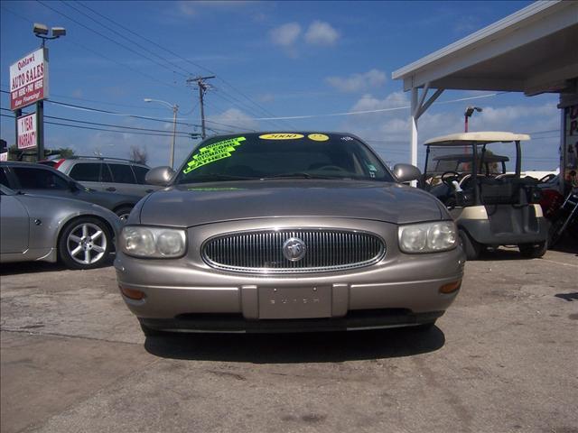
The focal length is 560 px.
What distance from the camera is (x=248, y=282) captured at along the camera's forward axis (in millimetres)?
2957

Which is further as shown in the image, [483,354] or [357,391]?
[483,354]

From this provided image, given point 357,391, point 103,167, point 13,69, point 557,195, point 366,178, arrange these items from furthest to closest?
point 13,69
point 103,167
point 557,195
point 366,178
point 357,391

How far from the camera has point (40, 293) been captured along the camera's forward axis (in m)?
5.70

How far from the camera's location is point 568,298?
5117 millimetres

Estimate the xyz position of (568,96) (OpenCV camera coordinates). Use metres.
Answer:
(6.45, -2.78, 12.88)

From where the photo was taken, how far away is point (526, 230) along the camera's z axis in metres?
7.57

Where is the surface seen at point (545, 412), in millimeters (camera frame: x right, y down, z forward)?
(1245, 952, 2705)

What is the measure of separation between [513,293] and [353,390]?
306 centimetres

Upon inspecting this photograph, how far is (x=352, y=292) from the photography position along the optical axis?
9.76 feet

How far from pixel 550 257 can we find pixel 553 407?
5749 mm

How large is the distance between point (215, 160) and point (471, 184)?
457cm

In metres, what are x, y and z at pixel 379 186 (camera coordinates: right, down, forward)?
(0.63, -0.21, 3.87)

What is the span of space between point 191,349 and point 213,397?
2.55 ft

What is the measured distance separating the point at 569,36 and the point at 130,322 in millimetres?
8831

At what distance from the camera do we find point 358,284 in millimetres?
2980

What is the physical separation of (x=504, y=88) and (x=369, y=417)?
1328 centimetres

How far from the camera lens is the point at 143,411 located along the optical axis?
278 cm

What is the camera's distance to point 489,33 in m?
10.1

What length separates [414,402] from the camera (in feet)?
9.29

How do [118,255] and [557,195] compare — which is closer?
[118,255]

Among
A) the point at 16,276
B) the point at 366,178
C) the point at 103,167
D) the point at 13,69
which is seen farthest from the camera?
the point at 13,69

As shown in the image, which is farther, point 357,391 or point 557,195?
point 557,195
